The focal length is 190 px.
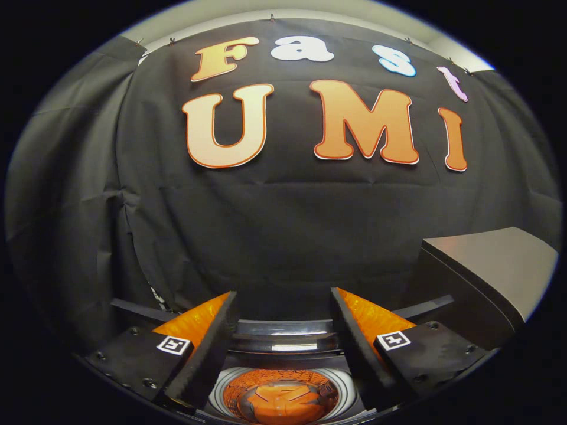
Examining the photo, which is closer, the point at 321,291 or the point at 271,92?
the point at 271,92

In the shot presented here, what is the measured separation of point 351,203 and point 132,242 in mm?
776

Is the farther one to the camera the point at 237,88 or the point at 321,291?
the point at 321,291

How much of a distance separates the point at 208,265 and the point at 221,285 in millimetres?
115

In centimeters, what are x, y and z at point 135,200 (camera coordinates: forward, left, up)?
(51.8, 52.2, 5.0)

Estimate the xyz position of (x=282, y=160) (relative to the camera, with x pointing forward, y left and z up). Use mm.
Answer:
(535, 3, 172)

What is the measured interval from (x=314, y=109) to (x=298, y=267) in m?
0.588

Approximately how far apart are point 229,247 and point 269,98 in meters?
0.578

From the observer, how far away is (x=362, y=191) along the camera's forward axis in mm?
544

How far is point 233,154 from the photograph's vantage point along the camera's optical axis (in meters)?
0.538

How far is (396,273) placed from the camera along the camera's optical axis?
2.001ft

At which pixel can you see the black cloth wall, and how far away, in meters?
[277, 224], 0.591 meters

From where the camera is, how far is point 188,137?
0.531 m

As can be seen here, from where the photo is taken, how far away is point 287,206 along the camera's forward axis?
0.573 meters

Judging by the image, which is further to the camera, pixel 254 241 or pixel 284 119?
pixel 254 241

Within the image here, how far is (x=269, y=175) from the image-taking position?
551 millimetres

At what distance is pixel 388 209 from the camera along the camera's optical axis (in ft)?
1.812

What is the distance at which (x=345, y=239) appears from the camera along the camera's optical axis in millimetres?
589

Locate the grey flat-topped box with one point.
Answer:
(496, 265)

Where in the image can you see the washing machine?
[283,335]
